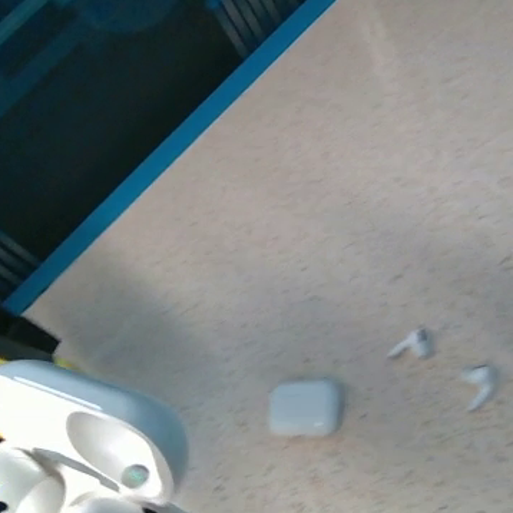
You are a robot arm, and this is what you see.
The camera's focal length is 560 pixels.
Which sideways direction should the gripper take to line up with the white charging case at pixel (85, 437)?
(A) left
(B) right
A
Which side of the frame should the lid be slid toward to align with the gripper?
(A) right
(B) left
A
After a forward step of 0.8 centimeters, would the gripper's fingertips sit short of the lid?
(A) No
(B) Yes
B
